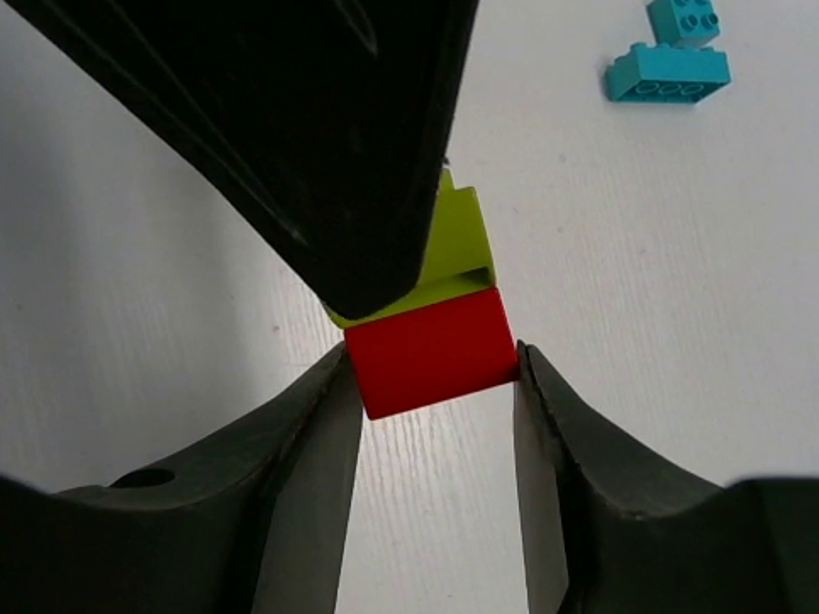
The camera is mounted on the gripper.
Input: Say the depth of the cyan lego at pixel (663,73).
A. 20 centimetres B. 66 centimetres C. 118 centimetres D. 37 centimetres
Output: D
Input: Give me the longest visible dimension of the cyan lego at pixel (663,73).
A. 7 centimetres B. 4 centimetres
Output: A
